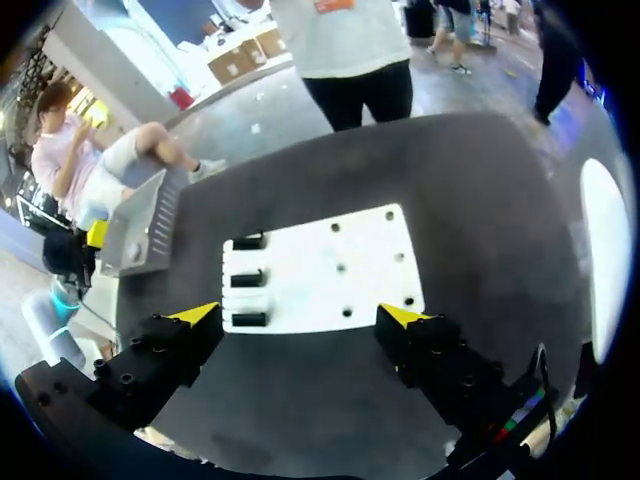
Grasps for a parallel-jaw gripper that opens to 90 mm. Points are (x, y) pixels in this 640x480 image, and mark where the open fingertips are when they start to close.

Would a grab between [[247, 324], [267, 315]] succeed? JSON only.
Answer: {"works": false, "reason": "too_narrow"}

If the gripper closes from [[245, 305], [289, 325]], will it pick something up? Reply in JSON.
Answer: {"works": false, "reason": "slips"}

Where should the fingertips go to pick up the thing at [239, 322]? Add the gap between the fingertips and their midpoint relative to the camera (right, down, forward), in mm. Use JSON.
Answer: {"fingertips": [[253, 306], [254, 333]], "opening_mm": 41, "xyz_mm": [-80, 128, 288]}

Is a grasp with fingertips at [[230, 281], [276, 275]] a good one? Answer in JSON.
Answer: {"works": true}

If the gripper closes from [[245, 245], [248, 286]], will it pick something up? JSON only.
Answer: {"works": false, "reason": "finger_hits_object"}

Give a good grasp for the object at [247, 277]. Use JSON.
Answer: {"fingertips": [[251, 269], [252, 295]]}

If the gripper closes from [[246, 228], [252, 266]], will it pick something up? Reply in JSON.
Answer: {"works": true}

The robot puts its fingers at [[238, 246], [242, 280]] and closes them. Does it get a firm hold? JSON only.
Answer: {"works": false, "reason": "finger_hits_object"}

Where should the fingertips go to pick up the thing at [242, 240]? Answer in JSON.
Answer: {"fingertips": [[251, 234], [253, 258]]}

